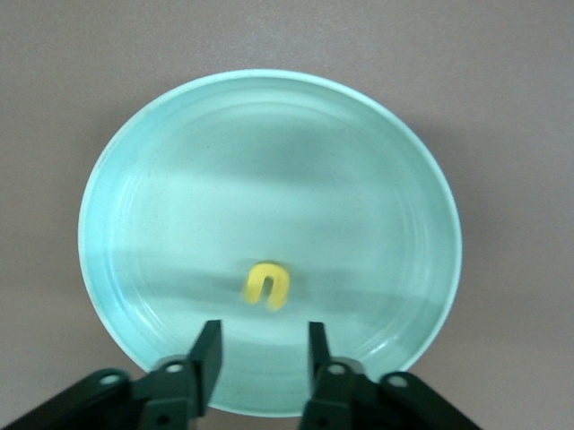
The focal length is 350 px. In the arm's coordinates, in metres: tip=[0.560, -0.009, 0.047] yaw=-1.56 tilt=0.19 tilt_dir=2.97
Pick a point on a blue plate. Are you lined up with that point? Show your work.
Blue plate: at (247, 167)
Where the gripper would land: (273, 293)
Offset right in the image ≈ -0.012 m
Offset up in the image ≈ 0.075 m
Image right, in the arm's axes = (cos(yaw), sin(yaw)) = (cos(-1.56), sin(-1.56)) = (0.011, -1.000)
Image up, in the arm's axes = (-sin(yaw), cos(yaw)) = (1.000, 0.011)
Move = offset right * image right + offset up * image up = -0.012 * (0.011, -1.000) + 0.075 * (1.000, 0.011) = (0.075, 0.013) m
Goal = tip + move = (0.560, -0.009) + (0.075, 0.013) = (0.635, 0.004) m
Distance to move = sqrt(0.075^2 + 0.013^2) = 0.076 m
Lined up (within 0.02 m)? 0.076 >= 0.02, so no
